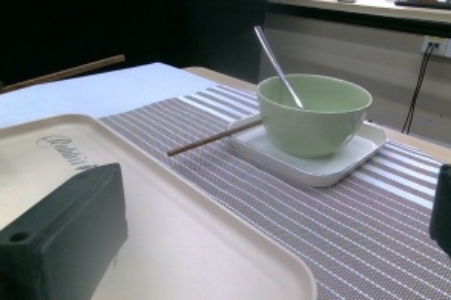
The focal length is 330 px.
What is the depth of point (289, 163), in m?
0.35
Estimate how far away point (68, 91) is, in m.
0.54
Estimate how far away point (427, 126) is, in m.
1.45
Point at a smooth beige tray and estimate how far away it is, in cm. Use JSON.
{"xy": [204, 280], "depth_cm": 21.8}
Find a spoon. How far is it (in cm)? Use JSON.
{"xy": [287, 86], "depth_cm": 39.8}
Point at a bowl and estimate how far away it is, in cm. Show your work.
Location: (310, 130)
Edges: (261, 115), (364, 115)
Apparent span = 364 − 261 = 103 px
True span ≈ 10.2 cm
Distance = focal length × true span ÷ apparent span = 330 × 10.2 ÷ 103 = 32.7 cm
